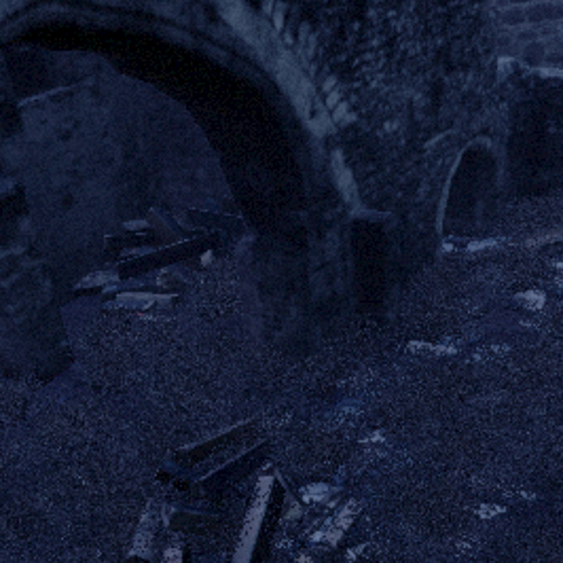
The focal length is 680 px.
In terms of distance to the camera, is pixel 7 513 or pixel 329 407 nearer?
pixel 7 513

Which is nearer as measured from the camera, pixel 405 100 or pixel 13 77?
pixel 405 100

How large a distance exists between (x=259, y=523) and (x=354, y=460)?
3.47ft

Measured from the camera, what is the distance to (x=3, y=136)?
8470 millimetres

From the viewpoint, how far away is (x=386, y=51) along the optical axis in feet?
22.0

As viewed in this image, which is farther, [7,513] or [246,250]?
[246,250]

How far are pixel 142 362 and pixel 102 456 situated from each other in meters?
1.73

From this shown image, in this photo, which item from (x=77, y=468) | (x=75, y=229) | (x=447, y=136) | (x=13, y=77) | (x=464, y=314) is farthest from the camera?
(x=75, y=229)

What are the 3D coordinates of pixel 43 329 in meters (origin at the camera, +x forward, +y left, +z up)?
(7.43, 2.72, -0.54)

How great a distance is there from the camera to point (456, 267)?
8.23 meters

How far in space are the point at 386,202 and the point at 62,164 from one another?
15.0 feet

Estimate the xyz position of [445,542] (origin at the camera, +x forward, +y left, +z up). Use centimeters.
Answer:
(446, -105, -172)

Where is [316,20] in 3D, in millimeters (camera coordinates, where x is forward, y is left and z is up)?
(5790, -185, 1902)

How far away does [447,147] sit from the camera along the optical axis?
8064 millimetres

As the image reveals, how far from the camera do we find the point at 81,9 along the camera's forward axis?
13.2ft

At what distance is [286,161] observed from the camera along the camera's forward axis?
5.99 m

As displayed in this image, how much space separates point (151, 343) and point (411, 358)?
297 centimetres

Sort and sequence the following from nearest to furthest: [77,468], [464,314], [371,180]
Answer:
1. [77,468]
2. [371,180]
3. [464,314]

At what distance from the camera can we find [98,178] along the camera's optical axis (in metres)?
9.93

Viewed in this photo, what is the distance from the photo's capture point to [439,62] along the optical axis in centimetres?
750

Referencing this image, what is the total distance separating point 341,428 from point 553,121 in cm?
554

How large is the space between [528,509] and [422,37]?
4.37 metres

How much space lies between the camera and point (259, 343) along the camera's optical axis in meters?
7.00
